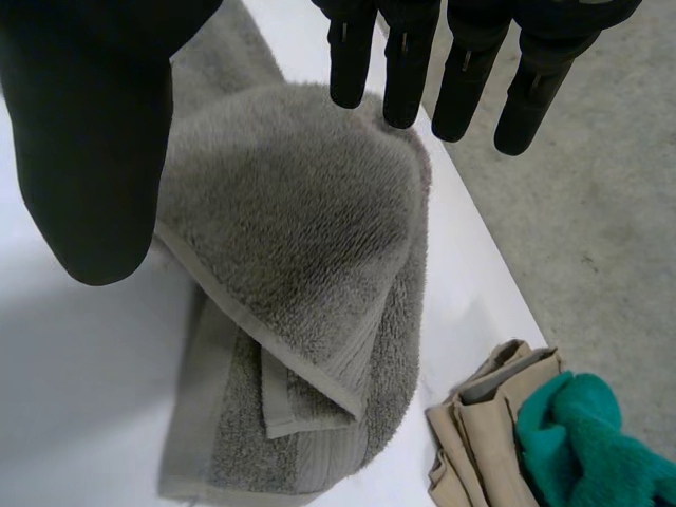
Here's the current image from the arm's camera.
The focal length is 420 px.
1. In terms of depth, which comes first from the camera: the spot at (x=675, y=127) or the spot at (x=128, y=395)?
the spot at (x=128, y=395)
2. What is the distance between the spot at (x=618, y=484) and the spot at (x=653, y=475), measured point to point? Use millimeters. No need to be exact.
18 mm
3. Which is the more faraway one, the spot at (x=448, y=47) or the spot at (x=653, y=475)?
the spot at (x=448, y=47)
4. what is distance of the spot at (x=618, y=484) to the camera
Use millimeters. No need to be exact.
238 mm
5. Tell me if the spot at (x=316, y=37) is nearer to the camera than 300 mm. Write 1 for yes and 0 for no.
0
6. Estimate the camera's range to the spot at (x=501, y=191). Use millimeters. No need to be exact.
656 mm
